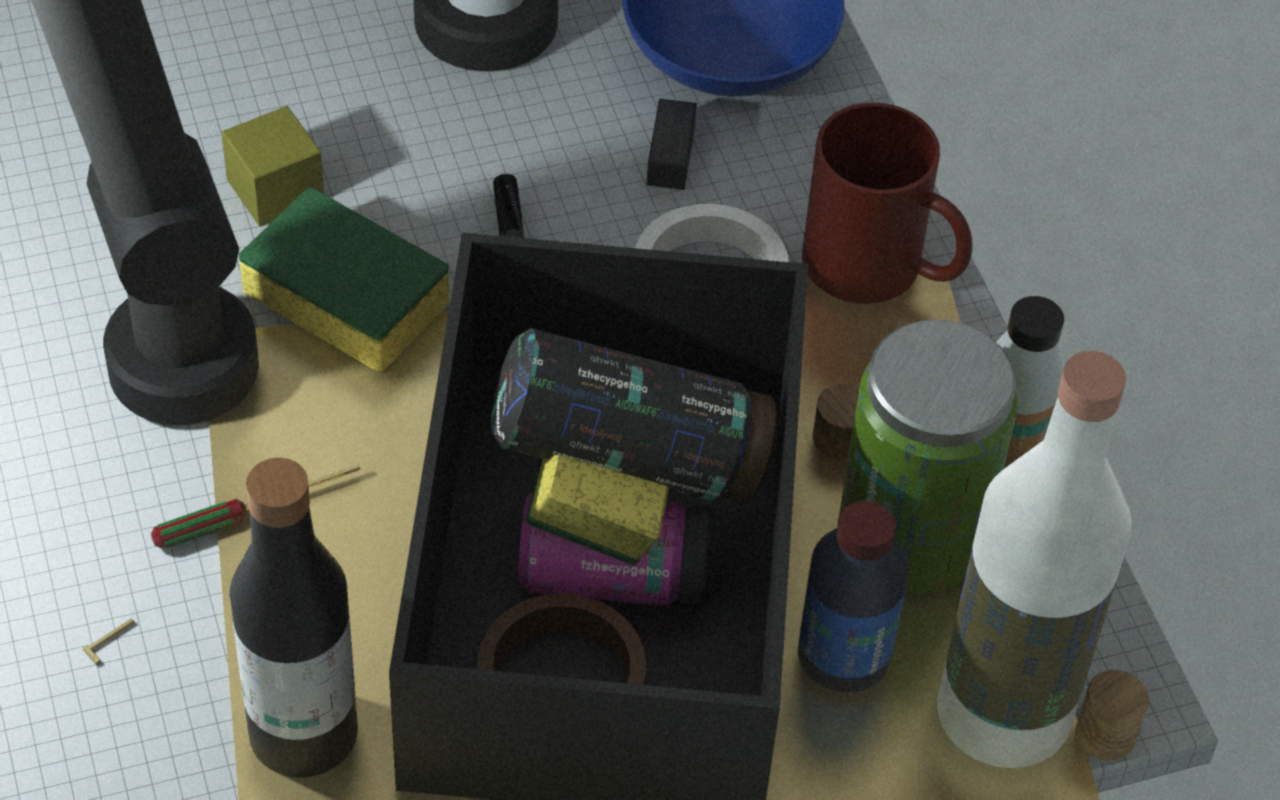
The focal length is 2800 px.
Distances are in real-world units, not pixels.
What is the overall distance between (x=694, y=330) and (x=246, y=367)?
0.27 metres

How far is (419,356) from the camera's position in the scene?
1709mm

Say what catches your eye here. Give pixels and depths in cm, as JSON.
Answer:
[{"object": "sponge", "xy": [345, 279], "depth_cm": 169.6}, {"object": "bowl", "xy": [734, 40], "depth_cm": 188.5}]

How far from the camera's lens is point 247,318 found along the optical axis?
1677 millimetres

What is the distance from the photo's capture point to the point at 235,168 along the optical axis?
176.4 centimetres

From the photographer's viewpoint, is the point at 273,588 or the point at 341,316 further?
the point at 341,316

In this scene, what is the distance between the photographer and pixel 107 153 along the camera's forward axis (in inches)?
59.16

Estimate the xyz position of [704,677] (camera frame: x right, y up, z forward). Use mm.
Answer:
(36, -156, 1572)

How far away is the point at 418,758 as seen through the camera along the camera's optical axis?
4.900 feet

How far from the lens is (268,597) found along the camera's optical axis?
140.4cm

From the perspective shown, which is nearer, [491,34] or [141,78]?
[141,78]

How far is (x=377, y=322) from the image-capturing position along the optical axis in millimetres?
1676

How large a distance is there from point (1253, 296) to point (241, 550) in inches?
59.13

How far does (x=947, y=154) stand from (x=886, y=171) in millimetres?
1205

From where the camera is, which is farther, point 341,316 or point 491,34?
point 491,34

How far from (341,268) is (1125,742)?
54.7cm

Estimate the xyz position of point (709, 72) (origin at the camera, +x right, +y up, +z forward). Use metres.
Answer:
(0.046, 0.218, 1.865)

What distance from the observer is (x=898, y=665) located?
1.58 metres
